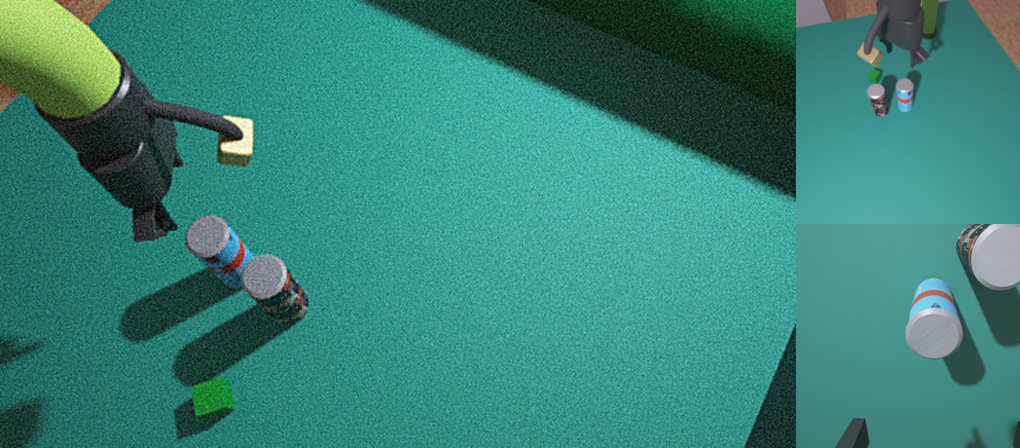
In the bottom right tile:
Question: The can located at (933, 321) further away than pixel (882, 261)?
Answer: no

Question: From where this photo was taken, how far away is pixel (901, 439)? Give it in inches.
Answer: 18.0 inches

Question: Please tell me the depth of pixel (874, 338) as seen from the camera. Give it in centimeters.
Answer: 36.2 centimeters

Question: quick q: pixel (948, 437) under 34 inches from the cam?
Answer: yes

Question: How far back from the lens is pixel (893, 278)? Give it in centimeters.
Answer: 31.7 centimeters

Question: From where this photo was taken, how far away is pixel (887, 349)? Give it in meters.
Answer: 0.368 meters

